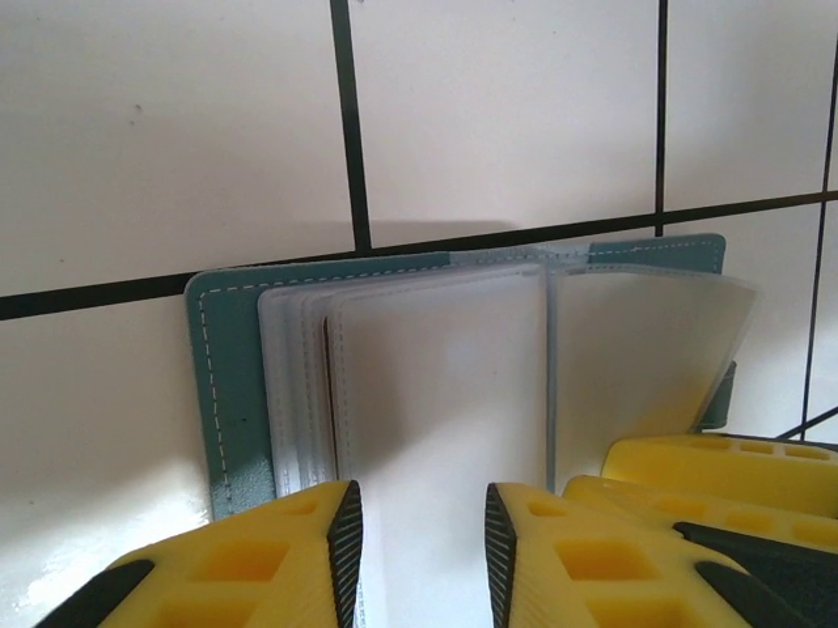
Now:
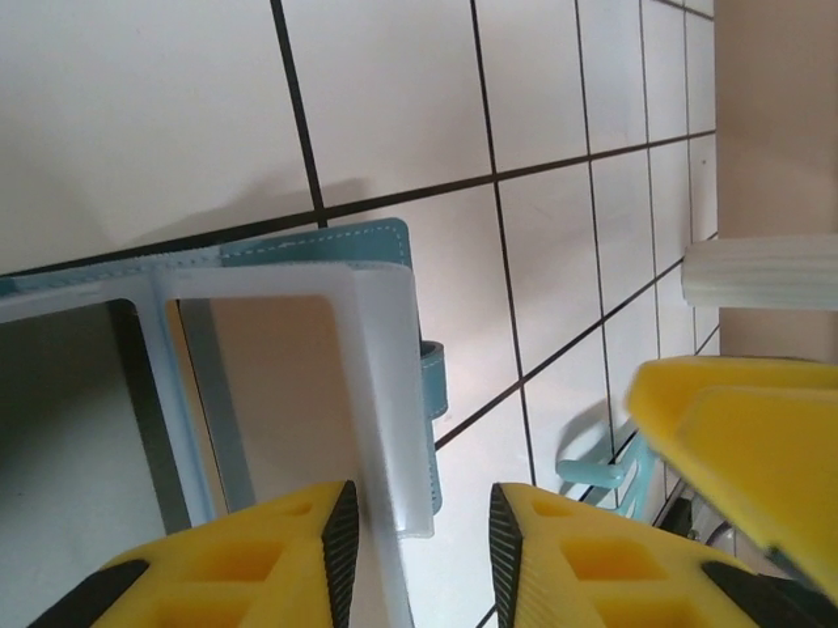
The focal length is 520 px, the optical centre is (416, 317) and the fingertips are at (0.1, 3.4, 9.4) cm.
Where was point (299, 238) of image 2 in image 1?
[644, 244]
